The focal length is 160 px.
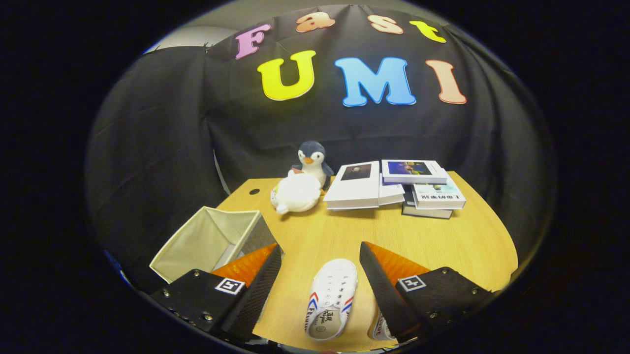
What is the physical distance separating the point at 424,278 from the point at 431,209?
16.69 inches

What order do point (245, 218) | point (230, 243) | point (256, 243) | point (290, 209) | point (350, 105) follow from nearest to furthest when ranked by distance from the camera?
point (256, 243)
point (245, 218)
point (230, 243)
point (290, 209)
point (350, 105)

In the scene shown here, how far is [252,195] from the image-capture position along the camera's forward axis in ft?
2.406

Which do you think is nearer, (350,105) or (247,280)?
(247,280)

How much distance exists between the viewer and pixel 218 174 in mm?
994

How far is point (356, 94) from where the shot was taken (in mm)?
623

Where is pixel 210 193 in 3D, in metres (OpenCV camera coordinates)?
(-0.748, 0.084, 0.929)

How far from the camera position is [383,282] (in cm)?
7.7

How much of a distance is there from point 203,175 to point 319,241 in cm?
92.3

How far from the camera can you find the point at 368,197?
42.9 cm

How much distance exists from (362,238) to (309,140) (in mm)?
597

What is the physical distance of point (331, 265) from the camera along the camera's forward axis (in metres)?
0.281

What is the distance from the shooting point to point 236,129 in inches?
32.84

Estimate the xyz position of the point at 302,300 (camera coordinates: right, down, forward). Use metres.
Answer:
(-0.035, 0.281, 0.251)

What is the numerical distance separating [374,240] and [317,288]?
217 millimetres

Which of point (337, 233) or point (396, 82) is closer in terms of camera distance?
point (337, 233)

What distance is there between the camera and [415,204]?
42.1 centimetres

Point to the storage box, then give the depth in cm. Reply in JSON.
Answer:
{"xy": [211, 241], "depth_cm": 34.5}
